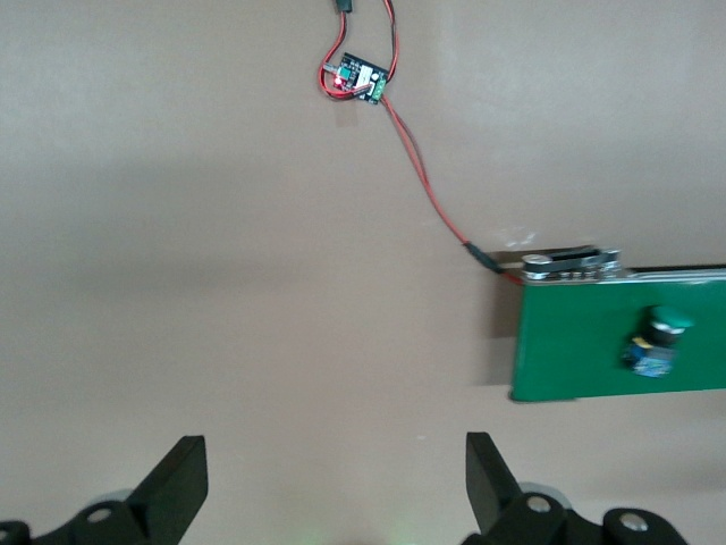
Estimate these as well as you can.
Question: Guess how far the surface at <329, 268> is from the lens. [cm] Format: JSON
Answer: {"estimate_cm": 52.0}

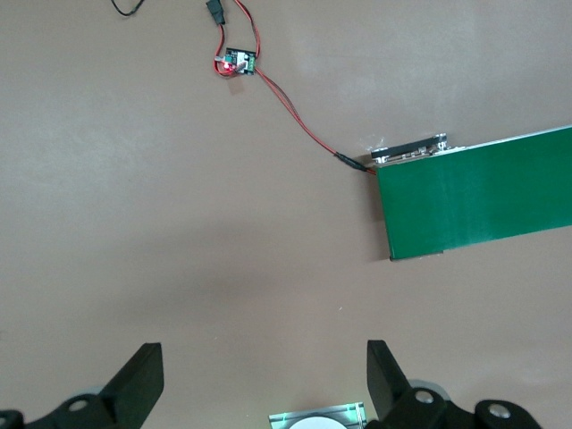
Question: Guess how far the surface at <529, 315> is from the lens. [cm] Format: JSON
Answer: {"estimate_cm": 63.1}

